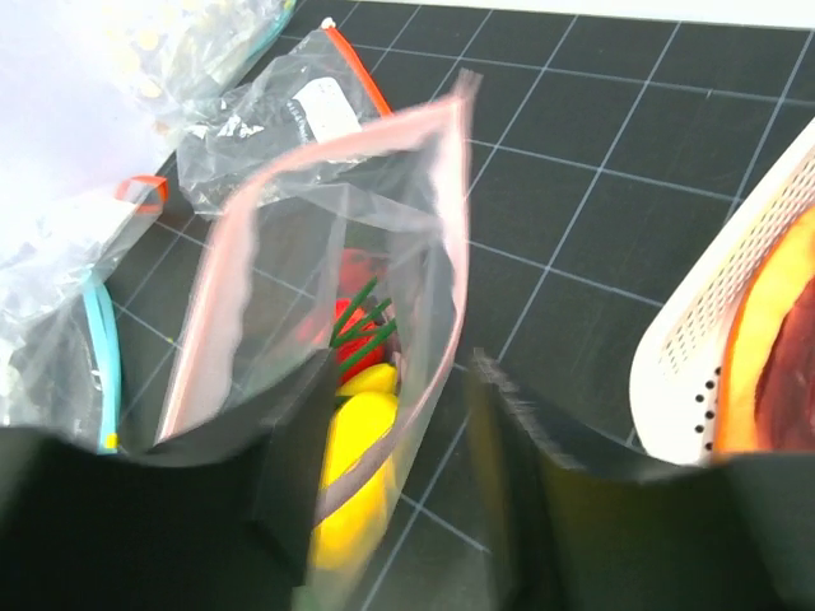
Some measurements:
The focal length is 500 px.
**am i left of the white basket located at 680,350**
yes

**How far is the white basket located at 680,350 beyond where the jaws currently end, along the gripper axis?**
0.098 meters

